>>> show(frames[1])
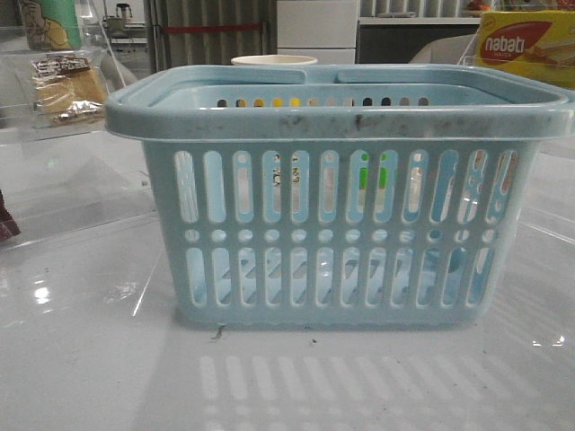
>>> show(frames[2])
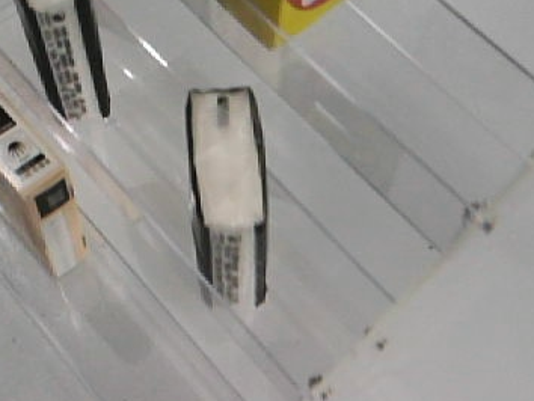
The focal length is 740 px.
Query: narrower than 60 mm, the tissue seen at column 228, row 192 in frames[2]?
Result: Yes
